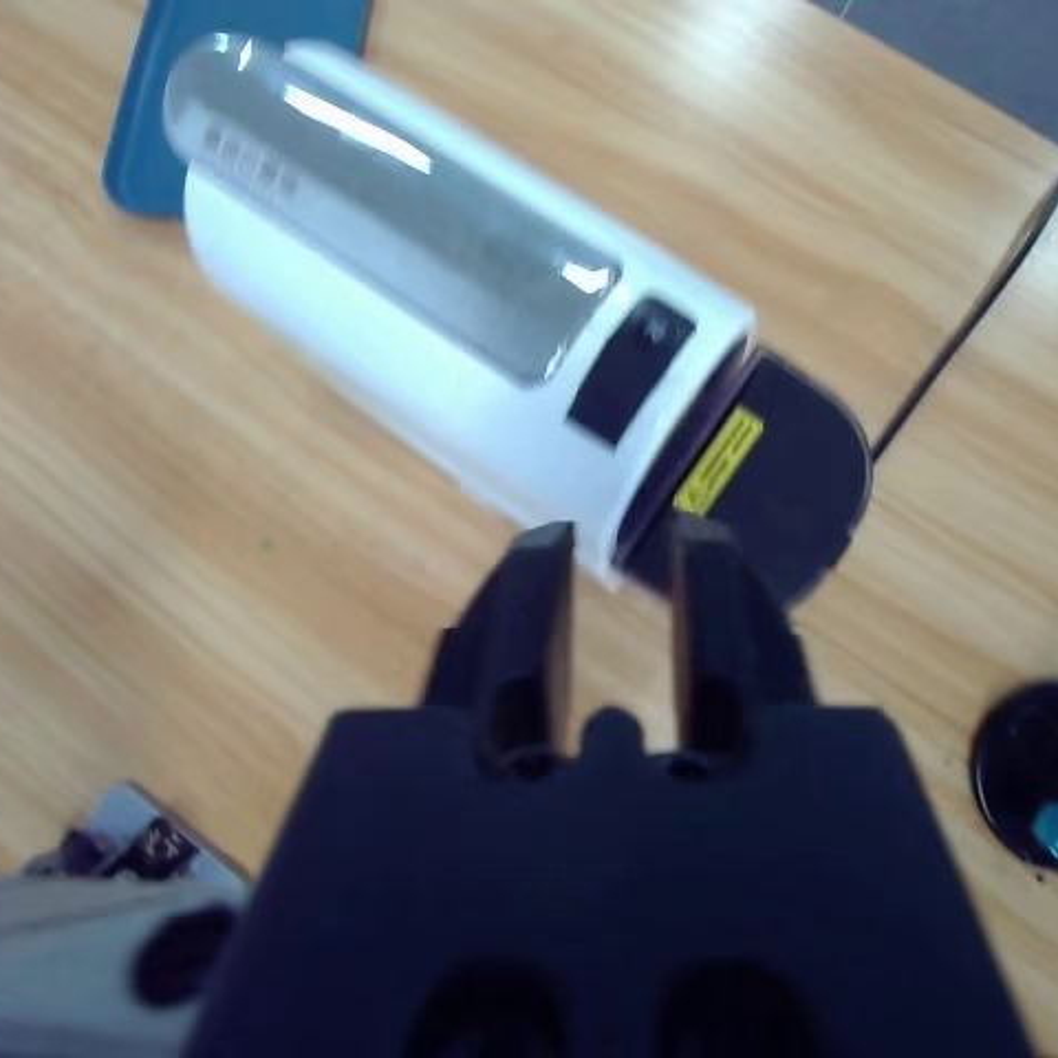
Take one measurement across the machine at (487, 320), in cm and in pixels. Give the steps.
Actual size ≈ 28.2 cm
Edge pixels: (166, 111), (843, 551)
Apparent size = √((843 - 166)² + (551 - 111)²) = 807 px
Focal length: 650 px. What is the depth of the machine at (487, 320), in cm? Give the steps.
Depth = focal length × actual size / apparent size = 650 × 28.2 / 807 = 22.7 cm
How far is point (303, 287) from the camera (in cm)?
22.5
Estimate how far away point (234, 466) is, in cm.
43.3
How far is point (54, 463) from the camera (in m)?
0.438
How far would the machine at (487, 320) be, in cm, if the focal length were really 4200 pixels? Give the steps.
Depth = focal length × actual size / apparent size = 4200 × 28.2 / 807 = 146.8 cm
